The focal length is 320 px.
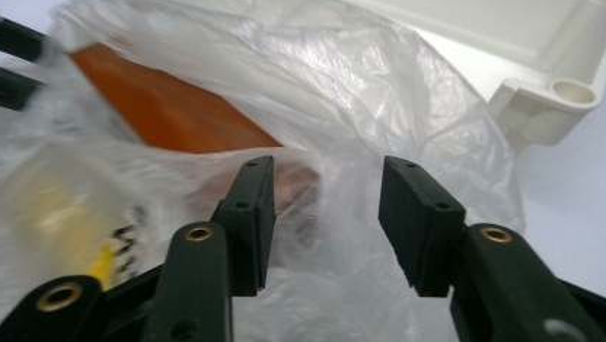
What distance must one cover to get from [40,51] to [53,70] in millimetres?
14

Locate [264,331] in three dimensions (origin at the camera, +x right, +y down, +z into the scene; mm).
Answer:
(-17, 73, 143)

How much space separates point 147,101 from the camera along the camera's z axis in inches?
7.19

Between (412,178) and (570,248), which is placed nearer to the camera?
(412,178)

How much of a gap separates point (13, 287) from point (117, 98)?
4.49 inches

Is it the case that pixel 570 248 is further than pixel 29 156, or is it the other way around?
pixel 29 156

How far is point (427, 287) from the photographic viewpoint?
80 mm

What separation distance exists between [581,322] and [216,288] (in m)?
0.057

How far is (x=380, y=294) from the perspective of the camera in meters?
0.153

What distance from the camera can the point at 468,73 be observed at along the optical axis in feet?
0.882

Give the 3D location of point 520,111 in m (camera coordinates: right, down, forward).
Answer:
(0.100, -0.027, 0.144)

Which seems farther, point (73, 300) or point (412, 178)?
point (412, 178)

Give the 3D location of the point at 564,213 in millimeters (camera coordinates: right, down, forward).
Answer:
(156, 25, 189)

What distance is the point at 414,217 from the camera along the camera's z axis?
81 mm

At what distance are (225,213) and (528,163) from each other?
0.217m

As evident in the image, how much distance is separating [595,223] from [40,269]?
0.313 m

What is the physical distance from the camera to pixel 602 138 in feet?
0.734

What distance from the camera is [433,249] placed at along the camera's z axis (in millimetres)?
76

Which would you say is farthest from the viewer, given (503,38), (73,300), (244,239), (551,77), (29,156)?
(503,38)

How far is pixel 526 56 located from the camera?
0.280 meters

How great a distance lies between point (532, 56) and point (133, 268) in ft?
1.137

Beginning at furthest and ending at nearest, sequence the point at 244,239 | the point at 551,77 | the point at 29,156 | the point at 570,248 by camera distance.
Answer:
1. the point at 551,77
2. the point at 29,156
3. the point at 570,248
4. the point at 244,239

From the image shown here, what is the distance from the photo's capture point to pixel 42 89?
0.202 m
